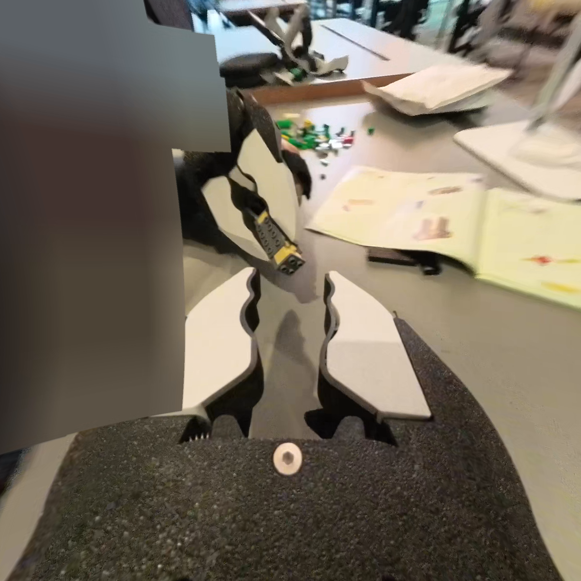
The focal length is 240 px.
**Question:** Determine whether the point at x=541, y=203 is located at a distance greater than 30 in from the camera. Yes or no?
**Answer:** No.

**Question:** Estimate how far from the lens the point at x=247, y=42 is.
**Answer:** 40.7 in.

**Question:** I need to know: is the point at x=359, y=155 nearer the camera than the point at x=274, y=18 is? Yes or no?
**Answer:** Yes.

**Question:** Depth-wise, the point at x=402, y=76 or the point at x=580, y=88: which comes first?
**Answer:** The point at x=402, y=76.

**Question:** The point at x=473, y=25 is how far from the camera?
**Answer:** 102.6 in.

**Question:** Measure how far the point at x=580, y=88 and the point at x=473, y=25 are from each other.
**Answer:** 50.0 in.

